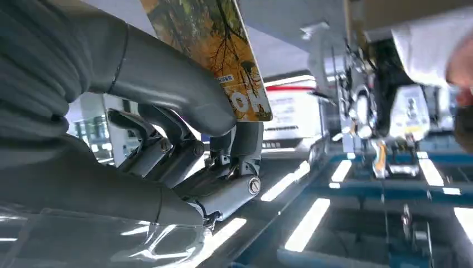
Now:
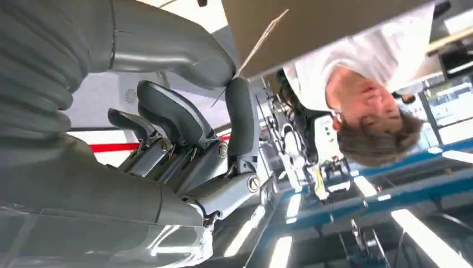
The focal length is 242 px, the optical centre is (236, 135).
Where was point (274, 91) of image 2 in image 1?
[358, 46]
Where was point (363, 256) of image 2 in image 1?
[405, 244]
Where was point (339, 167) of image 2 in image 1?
[410, 149]
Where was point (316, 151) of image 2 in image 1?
[388, 125]
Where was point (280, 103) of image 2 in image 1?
[362, 60]
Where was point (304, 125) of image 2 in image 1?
[384, 92]
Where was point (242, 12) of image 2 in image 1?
out of view
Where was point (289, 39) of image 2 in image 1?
out of view
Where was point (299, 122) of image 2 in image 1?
[379, 87]
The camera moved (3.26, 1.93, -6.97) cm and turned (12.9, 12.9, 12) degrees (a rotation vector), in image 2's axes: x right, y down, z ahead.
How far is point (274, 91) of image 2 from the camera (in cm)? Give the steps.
Same point in image 1: (358, 46)
Lens distortion: small
Without the rotation = (358, 46) rotated by (-12.9, -12.9, -12) degrees = (278, 93)
Shift in x = 278 - 274 = 4 px, too small to triangulate
Estimated depth ≈ 221.6 cm
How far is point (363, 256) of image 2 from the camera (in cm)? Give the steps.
Same point in image 1: (405, 244)
Lens distortion: small
Without the rotation = (405, 244) rotated by (-12.9, -12.9, -12) degrees = (370, 263)
Shift in x = 370 - 363 = 7 px, too small to triangulate
Estimated depth ≈ 200.8 cm
